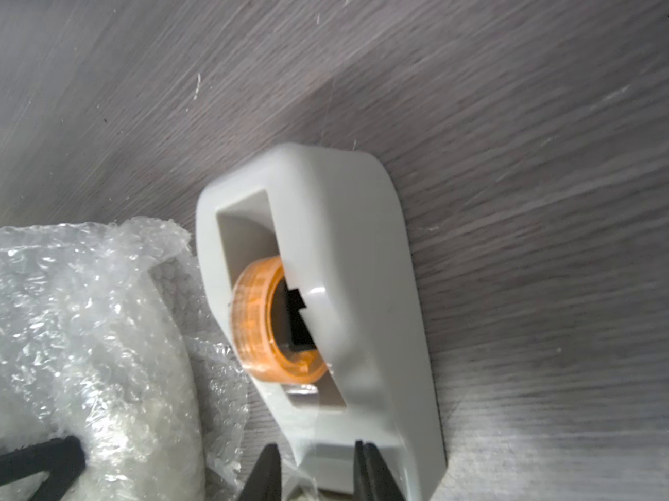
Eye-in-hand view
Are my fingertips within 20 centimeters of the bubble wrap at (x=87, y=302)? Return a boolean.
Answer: true
